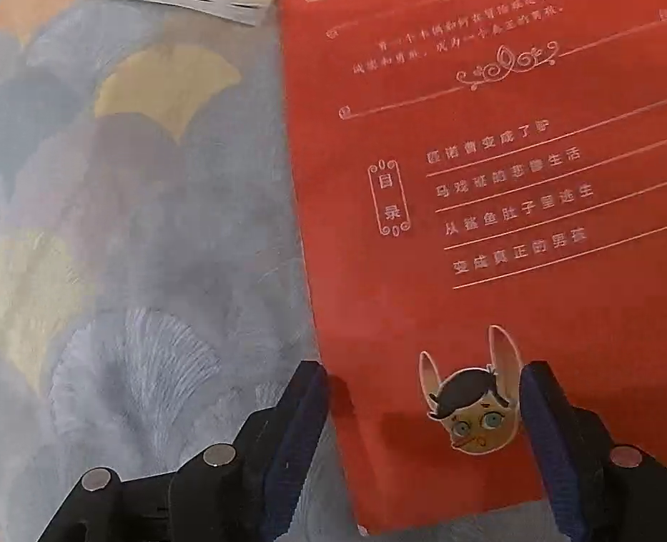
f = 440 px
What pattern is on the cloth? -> Overlapping fan or scallop shapes
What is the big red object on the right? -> A book with Chinese text
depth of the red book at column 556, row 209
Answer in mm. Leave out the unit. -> 112
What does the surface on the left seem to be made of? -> Fabric
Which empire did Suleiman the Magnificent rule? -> The Ottoman Empire
